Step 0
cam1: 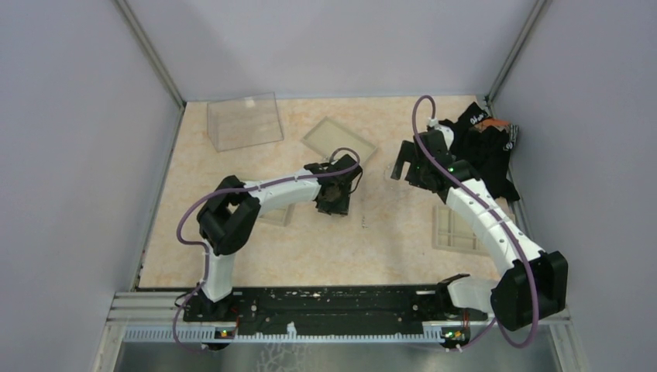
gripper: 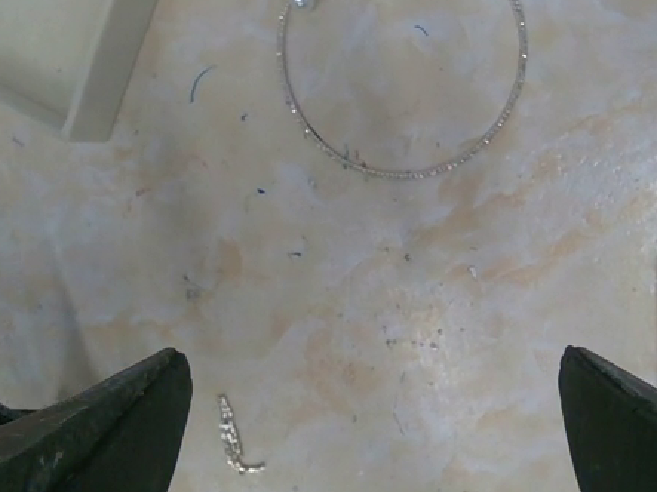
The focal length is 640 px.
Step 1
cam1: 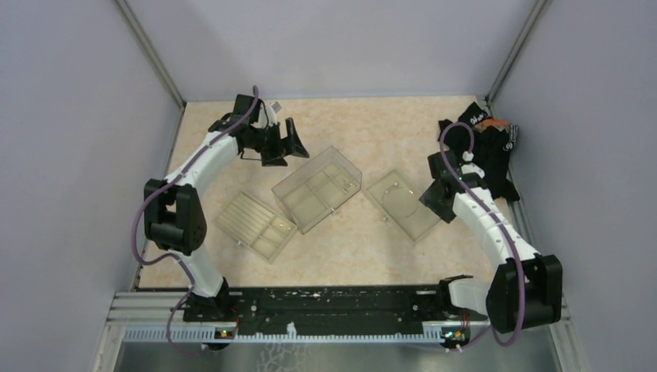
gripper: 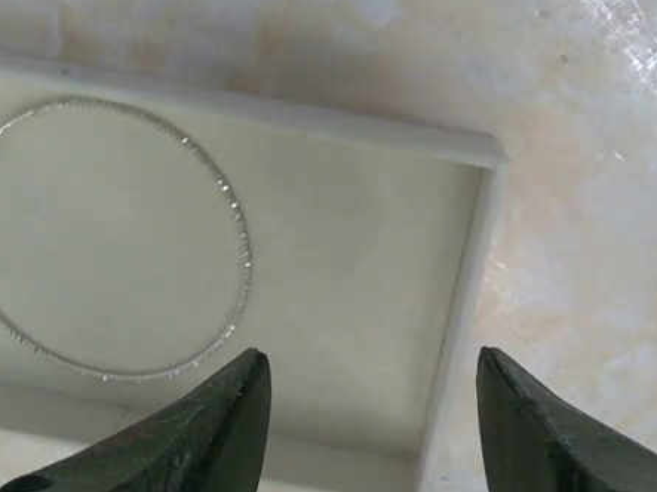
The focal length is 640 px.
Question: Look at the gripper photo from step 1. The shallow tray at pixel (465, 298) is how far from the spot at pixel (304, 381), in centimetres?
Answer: 7.1 cm.

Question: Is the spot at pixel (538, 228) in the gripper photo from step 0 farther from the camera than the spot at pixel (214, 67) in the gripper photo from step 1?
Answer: Yes.

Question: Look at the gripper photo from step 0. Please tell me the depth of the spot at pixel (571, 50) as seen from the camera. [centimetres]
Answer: 26.3 cm.

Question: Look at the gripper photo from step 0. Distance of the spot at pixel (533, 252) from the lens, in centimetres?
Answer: 27.7 cm.

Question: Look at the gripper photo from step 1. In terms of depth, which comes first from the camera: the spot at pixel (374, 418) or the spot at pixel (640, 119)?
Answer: The spot at pixel (640, 119).

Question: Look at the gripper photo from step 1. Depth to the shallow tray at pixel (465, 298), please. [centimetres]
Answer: 22.5 cm.

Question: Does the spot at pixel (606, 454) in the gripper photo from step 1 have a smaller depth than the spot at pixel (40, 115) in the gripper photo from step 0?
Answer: Yes.

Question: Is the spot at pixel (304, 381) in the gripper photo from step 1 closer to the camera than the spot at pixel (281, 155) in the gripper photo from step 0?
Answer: Yes.

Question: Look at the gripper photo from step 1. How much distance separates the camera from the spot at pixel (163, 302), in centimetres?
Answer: 24.7 cm.

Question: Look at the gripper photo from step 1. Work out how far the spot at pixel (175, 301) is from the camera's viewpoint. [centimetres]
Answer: 24.5 cm.

